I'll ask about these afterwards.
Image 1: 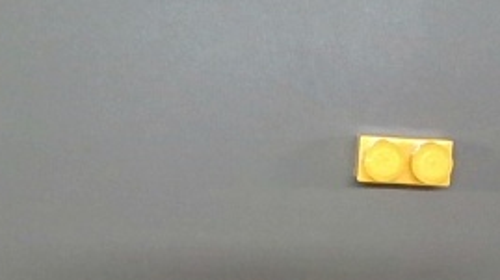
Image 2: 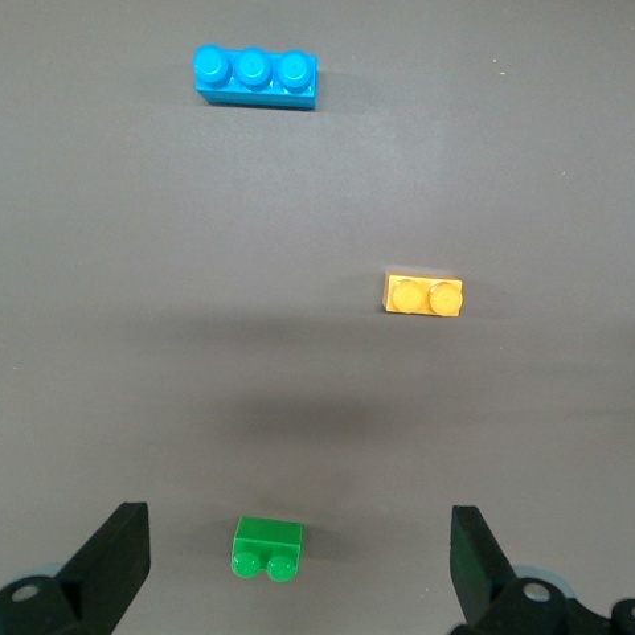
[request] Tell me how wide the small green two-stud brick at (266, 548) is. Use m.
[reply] 0.064 m
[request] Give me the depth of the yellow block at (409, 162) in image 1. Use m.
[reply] 0.475 m
